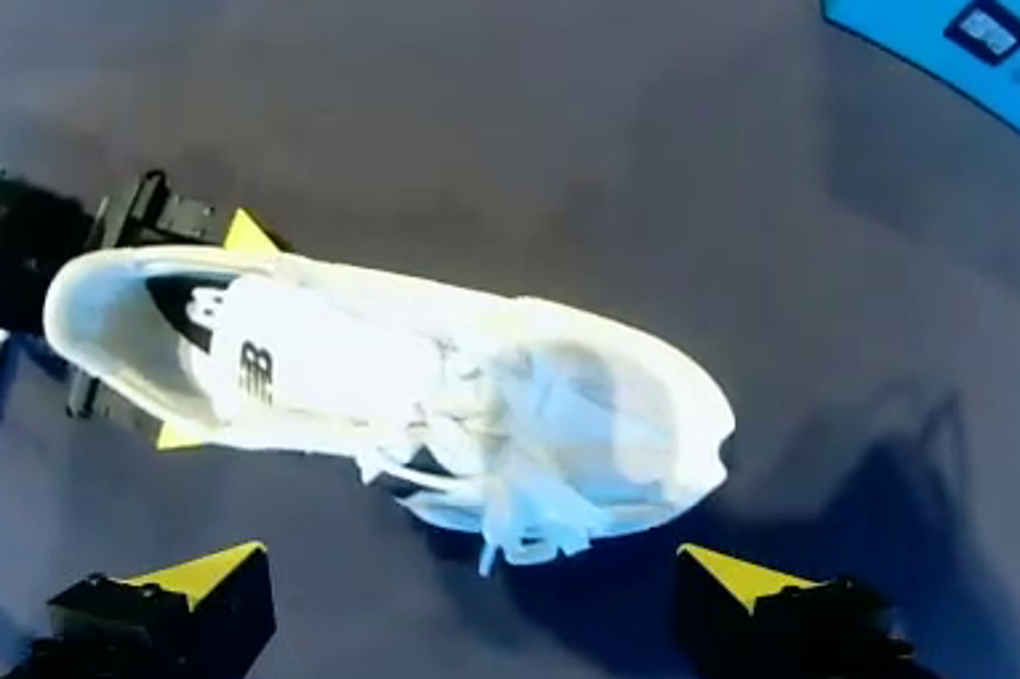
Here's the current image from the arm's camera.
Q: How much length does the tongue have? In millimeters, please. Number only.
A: 79
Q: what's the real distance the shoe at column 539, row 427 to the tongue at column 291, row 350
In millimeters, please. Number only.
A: 88
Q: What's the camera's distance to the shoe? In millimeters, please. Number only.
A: 192
